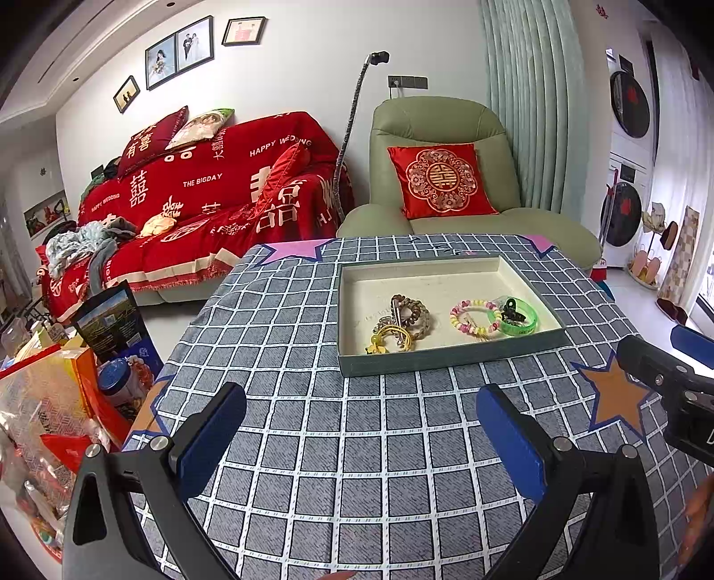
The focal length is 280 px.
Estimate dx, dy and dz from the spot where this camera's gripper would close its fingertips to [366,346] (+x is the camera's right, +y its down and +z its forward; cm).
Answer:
(0.7, 1.6, 20.3)

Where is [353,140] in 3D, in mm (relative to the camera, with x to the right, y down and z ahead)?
(-43, -1061, 1548)

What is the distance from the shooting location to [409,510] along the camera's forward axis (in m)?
0.175

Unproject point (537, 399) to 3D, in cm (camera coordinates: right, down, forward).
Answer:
(19.2, 10.2, 24.1)

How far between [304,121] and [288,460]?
168.0 centimetres

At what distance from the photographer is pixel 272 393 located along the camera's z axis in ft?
0.937

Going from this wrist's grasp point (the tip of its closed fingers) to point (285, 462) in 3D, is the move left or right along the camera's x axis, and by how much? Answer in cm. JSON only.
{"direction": "left", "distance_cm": 6.9}

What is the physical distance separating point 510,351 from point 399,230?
641mm

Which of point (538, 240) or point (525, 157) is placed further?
point (525, 157)

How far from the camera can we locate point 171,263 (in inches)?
42.04

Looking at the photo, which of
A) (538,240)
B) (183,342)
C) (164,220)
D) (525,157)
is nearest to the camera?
(183,342)

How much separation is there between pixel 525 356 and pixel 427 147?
1.097 meters

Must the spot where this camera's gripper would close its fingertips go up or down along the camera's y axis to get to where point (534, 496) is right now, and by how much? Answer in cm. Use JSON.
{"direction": "down", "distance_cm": 2.0}

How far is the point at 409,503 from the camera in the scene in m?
0.180

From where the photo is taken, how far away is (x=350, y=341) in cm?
34.3

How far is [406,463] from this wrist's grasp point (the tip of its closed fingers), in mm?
139

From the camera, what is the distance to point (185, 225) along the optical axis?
4.227 feet

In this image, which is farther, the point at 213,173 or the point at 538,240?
the point at 213,173

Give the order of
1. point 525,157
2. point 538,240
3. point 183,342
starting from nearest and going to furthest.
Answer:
point 183,342 < point 538,240 < point 525,157

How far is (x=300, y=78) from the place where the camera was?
1308 millimetres

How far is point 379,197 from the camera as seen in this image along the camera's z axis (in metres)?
1.221

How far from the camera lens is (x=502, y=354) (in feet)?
0.958

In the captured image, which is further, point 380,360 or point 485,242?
point 485,242

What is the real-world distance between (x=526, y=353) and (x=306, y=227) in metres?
0.850

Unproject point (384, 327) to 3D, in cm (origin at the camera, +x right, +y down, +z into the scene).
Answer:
(3.0, 2.8, 34.2)

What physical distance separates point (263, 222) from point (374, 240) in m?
0.556

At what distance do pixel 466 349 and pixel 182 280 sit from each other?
4.139ft
